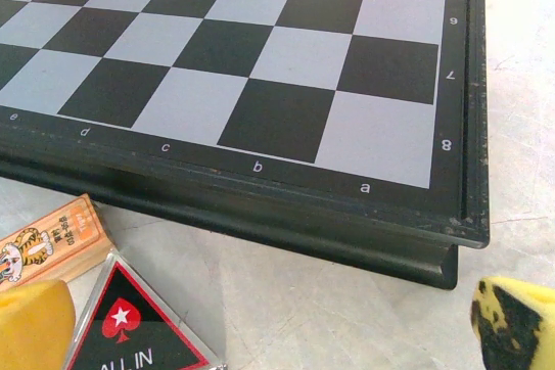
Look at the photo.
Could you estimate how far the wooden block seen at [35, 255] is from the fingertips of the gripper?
about 12.2 centimetres
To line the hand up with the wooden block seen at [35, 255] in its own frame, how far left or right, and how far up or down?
left 9.8 centimetres and down 4.1 centimetres
